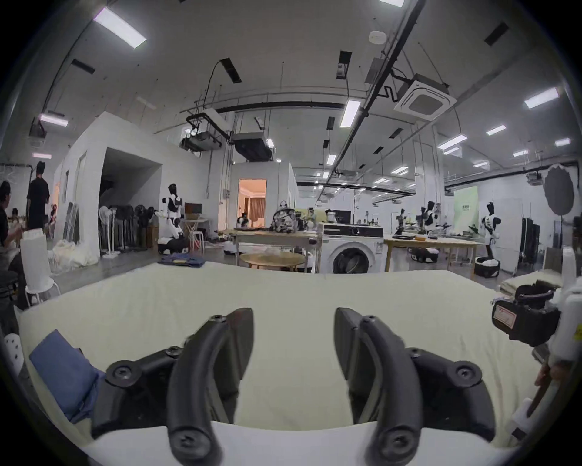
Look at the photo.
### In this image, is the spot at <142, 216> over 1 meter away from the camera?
Yes

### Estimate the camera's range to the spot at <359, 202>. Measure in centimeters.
Roughly 788.3 centimeters.

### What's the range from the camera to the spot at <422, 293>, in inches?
That's 25.3 inches.

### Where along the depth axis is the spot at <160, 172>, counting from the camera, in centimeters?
I'd say 377.5 centimeters.

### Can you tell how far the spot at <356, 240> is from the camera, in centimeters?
Around 146.5 centimeters.

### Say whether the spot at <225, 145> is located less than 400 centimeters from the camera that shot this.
No

